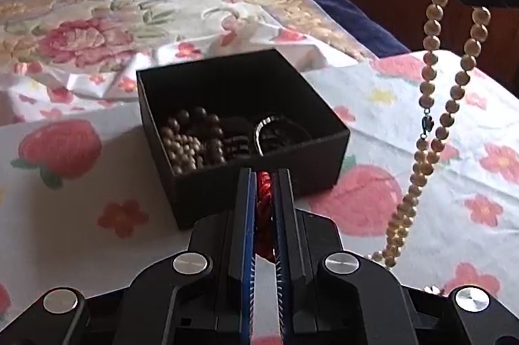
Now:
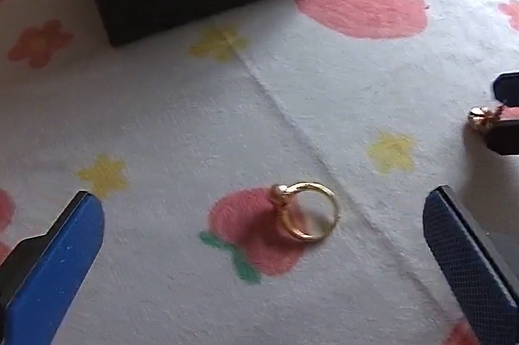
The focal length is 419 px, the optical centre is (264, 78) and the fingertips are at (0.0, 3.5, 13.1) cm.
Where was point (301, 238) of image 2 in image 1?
out of view
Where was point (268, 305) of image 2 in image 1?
out of view
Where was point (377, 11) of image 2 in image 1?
[367, 214]
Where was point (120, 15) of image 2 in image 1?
[187, 213]
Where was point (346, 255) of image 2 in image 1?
out of view
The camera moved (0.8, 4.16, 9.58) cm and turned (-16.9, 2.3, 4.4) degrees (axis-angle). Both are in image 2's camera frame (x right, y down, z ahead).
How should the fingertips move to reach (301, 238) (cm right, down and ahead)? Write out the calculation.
Same point in image 1: out of view, so can't triangulate
Depth by eye ≈ 13.6 cm
Right of the camera ≈ 1.3 cm
Down from the camera ≈ 5.5 cm
From the fingertips = (right, down, depth) - fingertips = (1.3, 5.5, 13.6) - (0.0, 3.5, 13.1) = (1.3, 2.0, 0.5) cm
Would the fingertips close on that exact spot? no
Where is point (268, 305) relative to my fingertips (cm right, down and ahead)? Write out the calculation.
Same point in image 1: out of view, so can't triangulate
Depth by eye ≈ 12.1 cm
Right of the camera ≈ 0.1 cm
Down from the camera ≈ 7.4 cm
From the fingertips = (right, down, depth) - fingertips = (0.1, 7.4, 12.1) - (0.0, 3.5, 13.1) = (0.1, 3.9, -1.0) cm
Would the fingertips close on that exact spot? no
